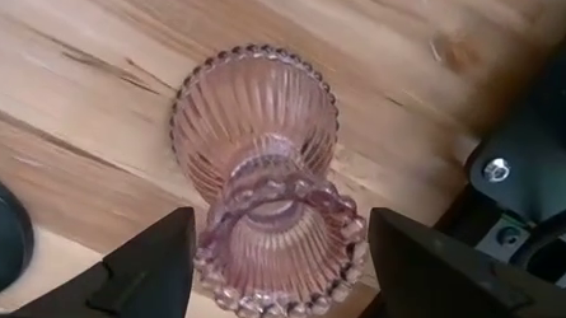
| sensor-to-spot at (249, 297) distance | 11.0cm. |
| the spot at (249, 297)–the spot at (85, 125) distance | 10.9cm. |
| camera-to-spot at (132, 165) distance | 18.0cm. |
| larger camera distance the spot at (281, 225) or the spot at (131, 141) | The spot at (131, 141). |
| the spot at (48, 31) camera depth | 15.4cm. |
